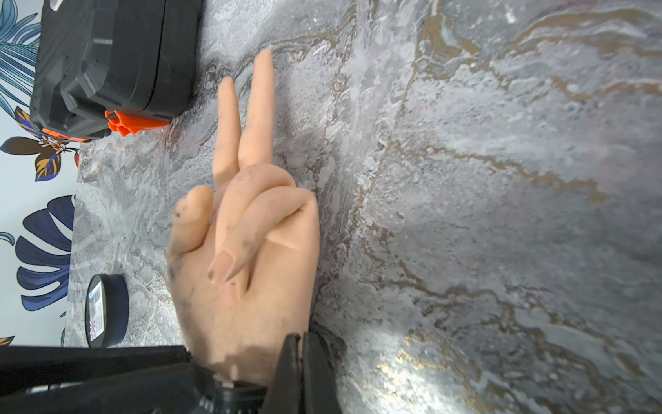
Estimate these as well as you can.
Q: How much is the distance from the surface at x=16, y=261 to the surface at x=88, y=42? Roughly is fine.
A: About 51 centimeters
Q: Estimate the true distance between the surface at x=63, y=237 and the surface at x=508, y=72. Roughly is fine.
A: About 73 centimeters
Q: how far apart the surface at x=369, y=276 and the surface at x=185, y=76
Roughly is fine.
A: About 22 centimeters
Q: Let me know the depth of the surface at x=185, y=76. Roughly is fine.
A: About 22 centimeters
Q: What's the depth of the surface at x=470, y=95 in this frame? Roughly is fine.
A: About 12 centimeters
